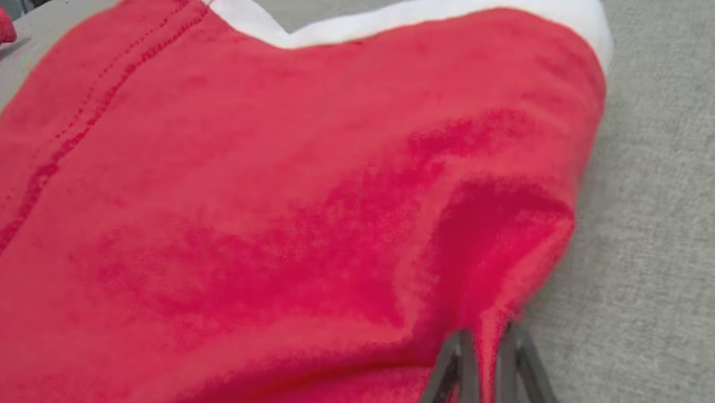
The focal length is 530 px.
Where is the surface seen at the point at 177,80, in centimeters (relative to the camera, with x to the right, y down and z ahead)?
(-4.8, -3.2, 17.0)

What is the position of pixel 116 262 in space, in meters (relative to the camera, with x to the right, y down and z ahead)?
(-0.055, 0.015, 0.137)

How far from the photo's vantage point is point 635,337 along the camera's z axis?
98 mm

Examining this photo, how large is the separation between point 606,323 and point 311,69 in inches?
4.01

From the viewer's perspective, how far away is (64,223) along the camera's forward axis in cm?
15.2

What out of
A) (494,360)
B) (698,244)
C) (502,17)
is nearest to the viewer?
(494,360)

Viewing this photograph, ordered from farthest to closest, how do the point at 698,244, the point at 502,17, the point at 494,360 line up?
1. the point at 502,17
2. the point at 698,244
3. the point at 494,360

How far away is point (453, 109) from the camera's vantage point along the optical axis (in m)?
0.118

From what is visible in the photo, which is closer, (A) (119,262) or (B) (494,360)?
(B) (494,360)

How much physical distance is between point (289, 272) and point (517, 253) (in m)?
0.049

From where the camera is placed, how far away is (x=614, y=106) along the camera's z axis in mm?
155

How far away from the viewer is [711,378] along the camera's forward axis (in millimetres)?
86

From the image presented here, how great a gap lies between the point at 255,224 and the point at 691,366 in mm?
96

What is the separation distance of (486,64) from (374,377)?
0.074 m

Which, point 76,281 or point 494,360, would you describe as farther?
point 76,281

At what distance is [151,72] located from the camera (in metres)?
0.175

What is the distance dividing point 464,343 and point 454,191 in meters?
0.031

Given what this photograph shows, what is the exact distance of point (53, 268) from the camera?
145mm

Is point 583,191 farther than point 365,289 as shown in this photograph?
Yes

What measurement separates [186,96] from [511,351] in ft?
0.387

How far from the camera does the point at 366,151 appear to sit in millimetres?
120

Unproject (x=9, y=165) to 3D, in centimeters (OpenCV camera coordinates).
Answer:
(-9.1, -0.8, 16.7)

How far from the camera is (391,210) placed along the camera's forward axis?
0.114 m
